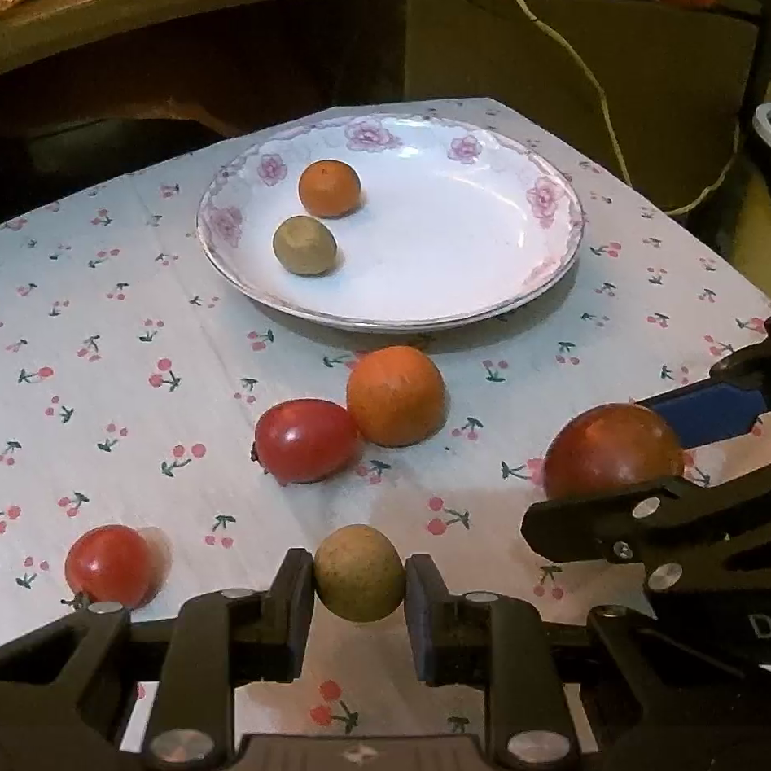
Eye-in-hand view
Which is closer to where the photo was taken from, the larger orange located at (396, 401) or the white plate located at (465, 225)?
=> the larger orange
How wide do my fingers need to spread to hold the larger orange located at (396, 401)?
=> approximately 3.4 cm
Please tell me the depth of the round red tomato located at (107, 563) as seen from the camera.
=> approximately 17.4 cm
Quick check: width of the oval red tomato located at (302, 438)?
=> approximately 3.6 cm
